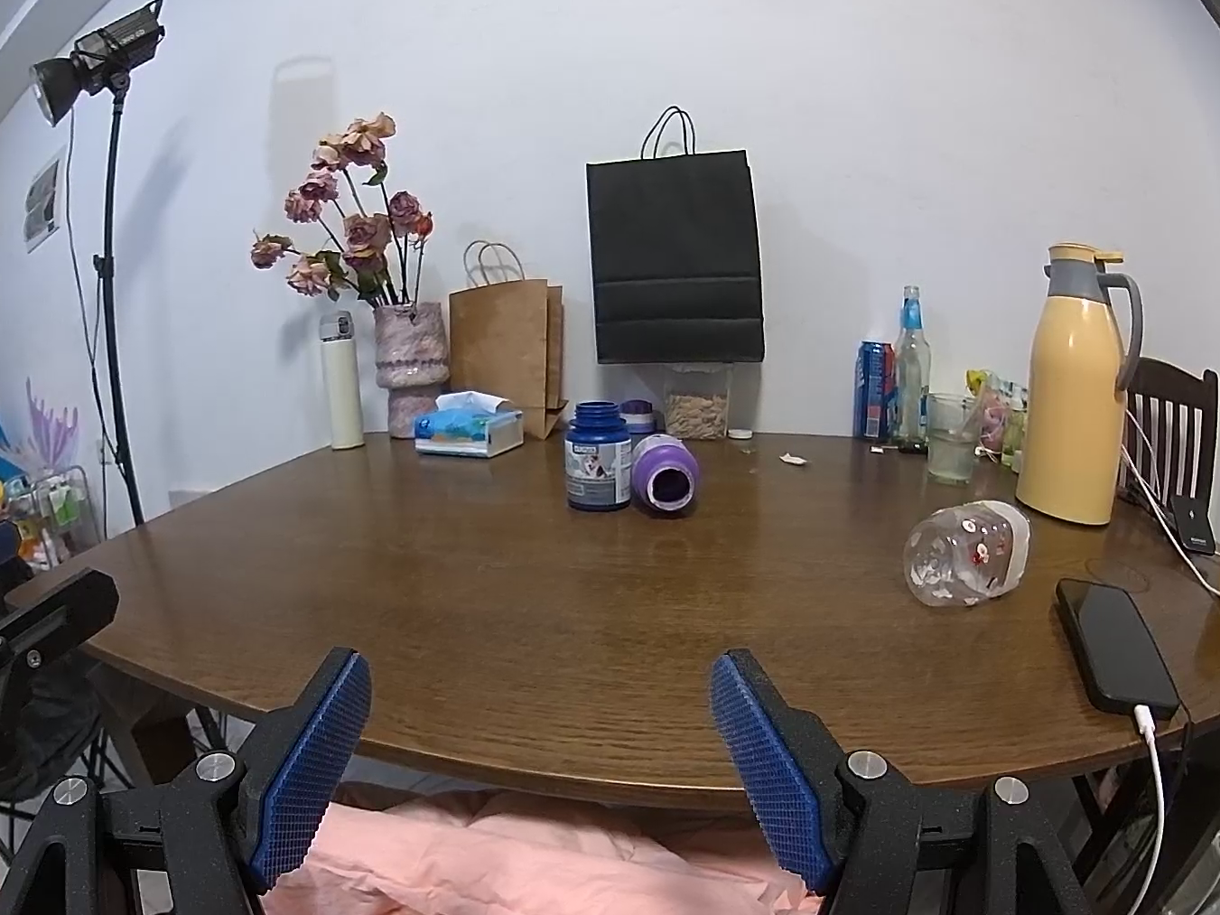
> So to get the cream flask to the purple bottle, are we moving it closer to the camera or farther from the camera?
Closer.
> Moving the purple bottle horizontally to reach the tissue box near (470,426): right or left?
Left.
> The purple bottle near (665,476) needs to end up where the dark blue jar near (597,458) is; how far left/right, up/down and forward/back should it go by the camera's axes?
6.1 cm to the left, then 1.7 cm up, then 0.8 cm forward.
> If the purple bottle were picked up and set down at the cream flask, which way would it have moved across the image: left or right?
Left.
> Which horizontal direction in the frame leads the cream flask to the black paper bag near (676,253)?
Right.
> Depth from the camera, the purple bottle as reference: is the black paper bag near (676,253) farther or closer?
Farther.
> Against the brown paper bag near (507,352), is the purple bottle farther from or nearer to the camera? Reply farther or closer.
Closer.
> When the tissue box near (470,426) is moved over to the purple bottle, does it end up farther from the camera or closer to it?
Closer.
